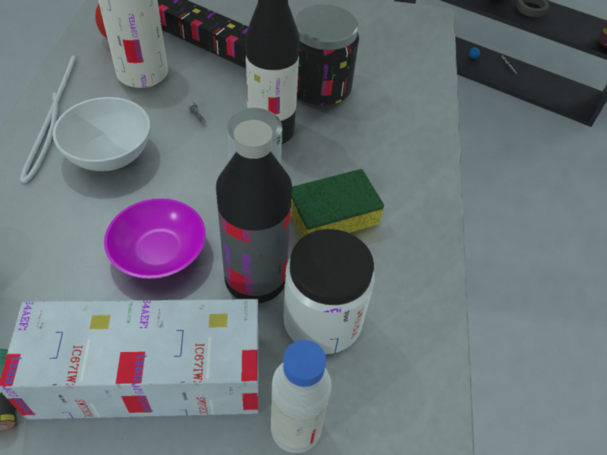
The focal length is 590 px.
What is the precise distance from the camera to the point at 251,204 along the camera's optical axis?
0.482 metres

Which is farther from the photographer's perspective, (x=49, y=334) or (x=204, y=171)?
(x=204, y=171)

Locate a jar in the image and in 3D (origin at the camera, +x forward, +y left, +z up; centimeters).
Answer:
[326,54], at (72.1, -2.8, 21.2)

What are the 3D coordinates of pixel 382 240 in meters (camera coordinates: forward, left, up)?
(0.656, -0.088, -0.015)

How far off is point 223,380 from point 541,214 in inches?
63.22

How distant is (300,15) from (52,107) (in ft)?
1.103

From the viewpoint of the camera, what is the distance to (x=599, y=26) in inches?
79.33

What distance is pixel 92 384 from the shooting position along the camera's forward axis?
46.4cm

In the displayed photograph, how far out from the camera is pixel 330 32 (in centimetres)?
71.8

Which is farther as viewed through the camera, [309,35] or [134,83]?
[134,83]

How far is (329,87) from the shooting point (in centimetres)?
76.0

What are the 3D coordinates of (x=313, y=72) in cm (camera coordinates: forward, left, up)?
(74.2, -1.3, 19.6)

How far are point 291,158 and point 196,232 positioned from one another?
16.6cm

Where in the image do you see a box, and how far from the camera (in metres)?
[133, 359], 0.479 metres

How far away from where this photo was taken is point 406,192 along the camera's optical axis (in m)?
0.702

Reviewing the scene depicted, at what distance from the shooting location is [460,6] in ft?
6.791

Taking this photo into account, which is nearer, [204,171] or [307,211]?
[307,211]

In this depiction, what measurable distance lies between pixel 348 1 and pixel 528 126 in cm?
136.3

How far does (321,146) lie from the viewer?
74.2 centimetres
